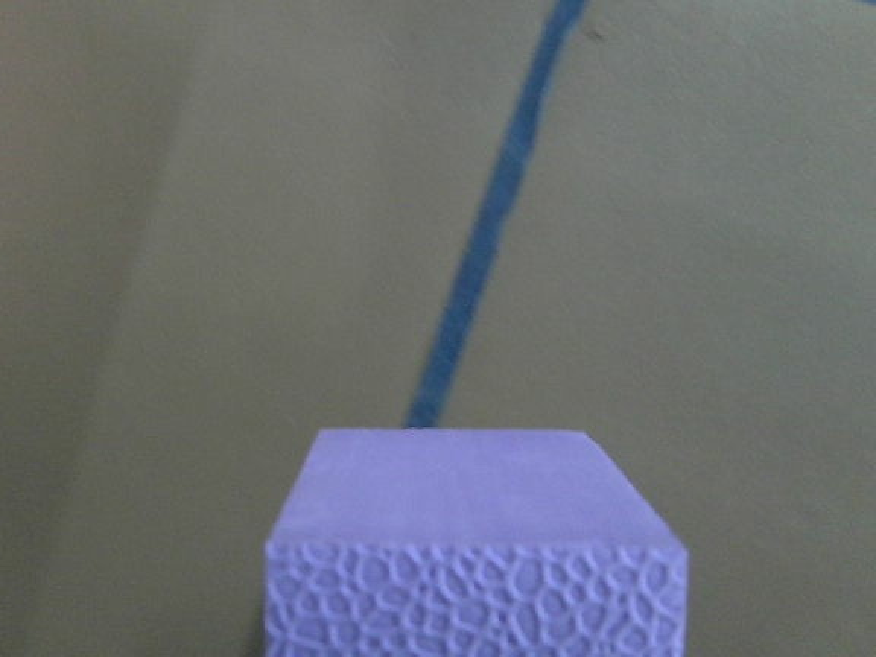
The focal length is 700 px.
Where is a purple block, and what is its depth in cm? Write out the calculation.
Position in the image: (422, 542)
Edge pixels: (268, 542), (679, 542)
Size in the image = 679 - 268 = 411 px
Physical size ≈ 5.3 cm
Depth = focal length * physical size / size in the image = 700 * 5.3 / 411 = 9.0 cm
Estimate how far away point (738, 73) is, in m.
0.217
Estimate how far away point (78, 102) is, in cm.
25.1
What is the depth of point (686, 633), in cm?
21.3
